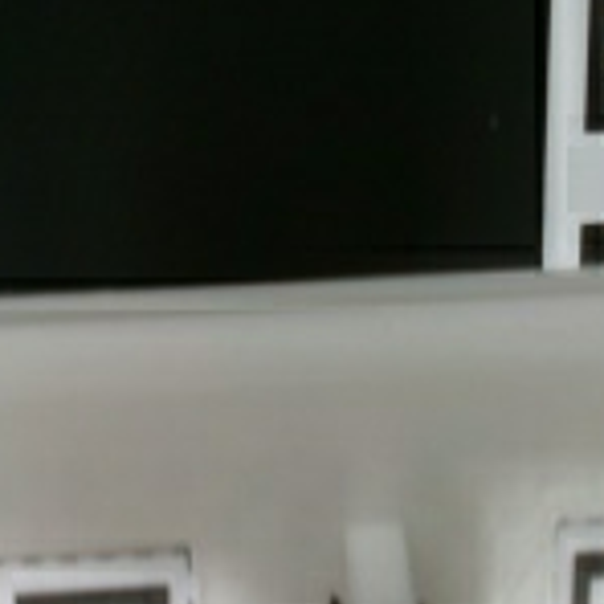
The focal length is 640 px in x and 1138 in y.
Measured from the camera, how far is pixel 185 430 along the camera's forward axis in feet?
0.278

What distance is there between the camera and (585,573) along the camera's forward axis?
0.285ft

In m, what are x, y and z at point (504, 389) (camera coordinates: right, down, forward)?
(0.027, 0.007, 0.084)

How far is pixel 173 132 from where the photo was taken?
148 mm

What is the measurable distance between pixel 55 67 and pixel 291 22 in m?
0.051

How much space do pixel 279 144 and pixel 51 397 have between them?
0.258ft

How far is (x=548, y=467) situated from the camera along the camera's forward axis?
8.5cm

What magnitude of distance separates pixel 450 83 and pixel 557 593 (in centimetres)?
9.0

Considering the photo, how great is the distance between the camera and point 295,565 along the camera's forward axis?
0.087 metres

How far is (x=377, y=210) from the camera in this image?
0.159 meters

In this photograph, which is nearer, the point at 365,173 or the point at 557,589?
the point at 557,589

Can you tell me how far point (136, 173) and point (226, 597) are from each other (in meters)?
0.076

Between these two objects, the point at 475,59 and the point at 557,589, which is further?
the point at 475,59

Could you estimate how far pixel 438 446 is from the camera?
8.5cm

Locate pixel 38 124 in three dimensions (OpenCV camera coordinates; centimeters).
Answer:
(-5.6, -2.1, 14.3)

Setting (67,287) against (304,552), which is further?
(67,287)

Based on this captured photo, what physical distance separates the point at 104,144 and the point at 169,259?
0.019 meters

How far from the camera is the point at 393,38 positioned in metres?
0.156

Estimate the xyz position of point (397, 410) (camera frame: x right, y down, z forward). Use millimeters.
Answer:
(13, 8, 84)

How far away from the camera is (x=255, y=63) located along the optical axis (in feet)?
0.492

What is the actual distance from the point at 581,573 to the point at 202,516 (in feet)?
0.171
